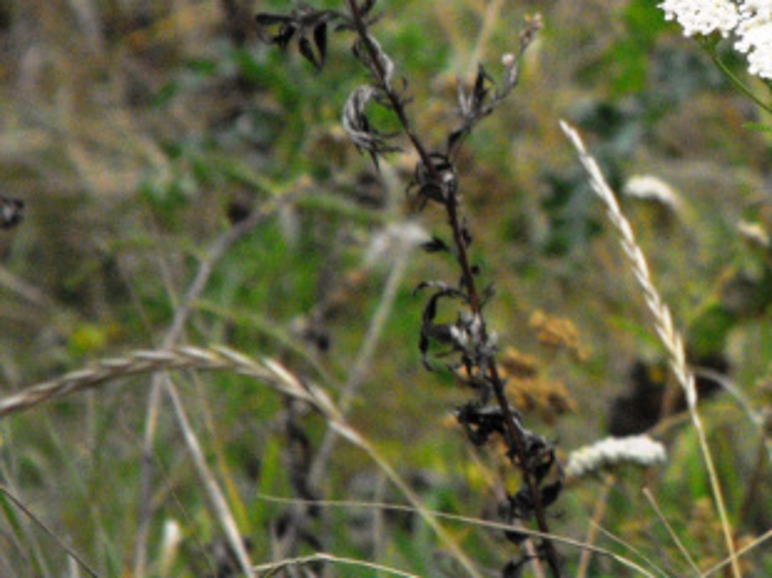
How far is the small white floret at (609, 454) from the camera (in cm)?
427.3
